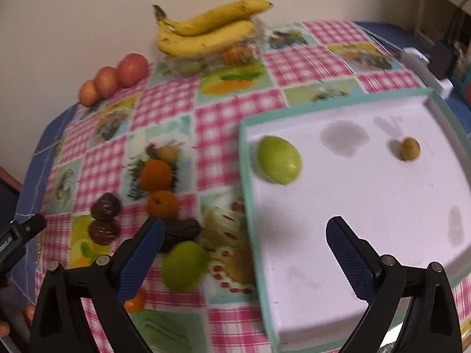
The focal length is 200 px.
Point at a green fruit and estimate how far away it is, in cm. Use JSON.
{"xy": [279, 159], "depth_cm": 17.6}
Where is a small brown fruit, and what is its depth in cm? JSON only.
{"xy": [410, 149], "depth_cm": 16.2}
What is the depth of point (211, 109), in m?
0.273
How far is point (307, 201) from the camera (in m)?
0.184
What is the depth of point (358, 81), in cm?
24.3
